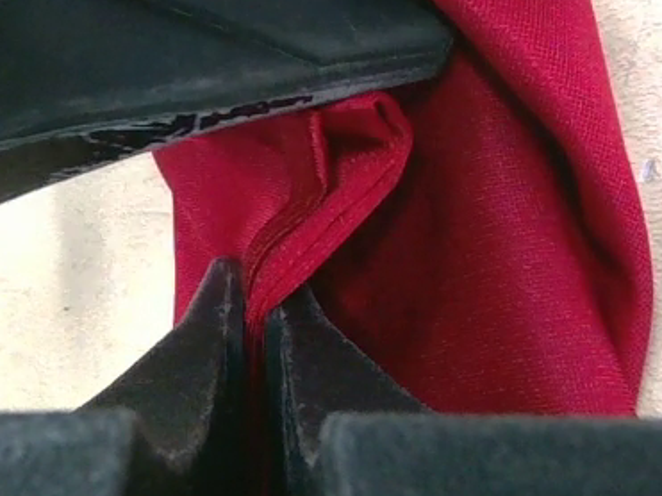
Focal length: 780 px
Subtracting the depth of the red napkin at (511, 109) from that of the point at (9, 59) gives -30 millimetres.
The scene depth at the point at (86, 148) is 98 millimetres.
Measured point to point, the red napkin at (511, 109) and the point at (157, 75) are 54 millimetres apart.
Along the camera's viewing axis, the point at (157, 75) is 94 millimetres out.
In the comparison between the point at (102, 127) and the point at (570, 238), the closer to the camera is the point at (102, 127).
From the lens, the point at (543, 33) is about 110 millimetres away.
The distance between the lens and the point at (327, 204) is 120 millimetres.
